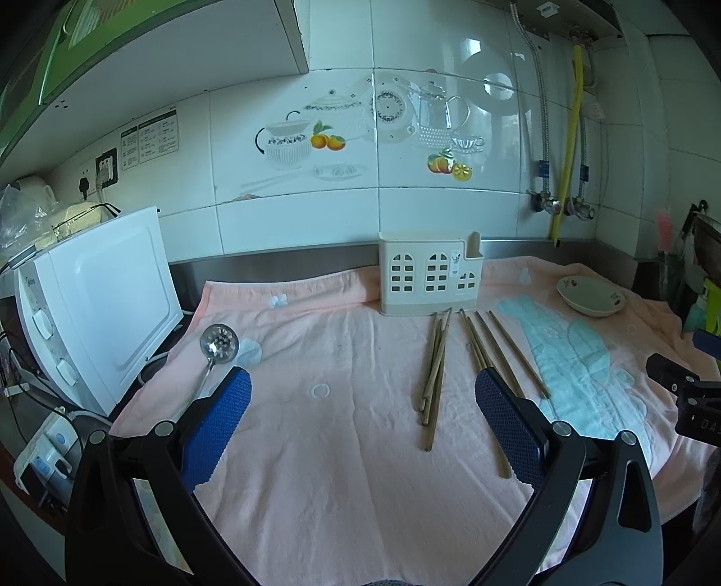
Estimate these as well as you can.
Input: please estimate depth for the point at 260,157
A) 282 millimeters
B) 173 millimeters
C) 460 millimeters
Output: C
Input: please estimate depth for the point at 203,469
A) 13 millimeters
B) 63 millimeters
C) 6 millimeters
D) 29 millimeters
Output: B
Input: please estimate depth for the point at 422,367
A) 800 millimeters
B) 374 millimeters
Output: B
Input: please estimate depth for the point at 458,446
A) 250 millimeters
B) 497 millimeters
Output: A
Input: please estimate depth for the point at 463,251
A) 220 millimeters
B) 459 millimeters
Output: B
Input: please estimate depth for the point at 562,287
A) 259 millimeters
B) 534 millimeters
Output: B
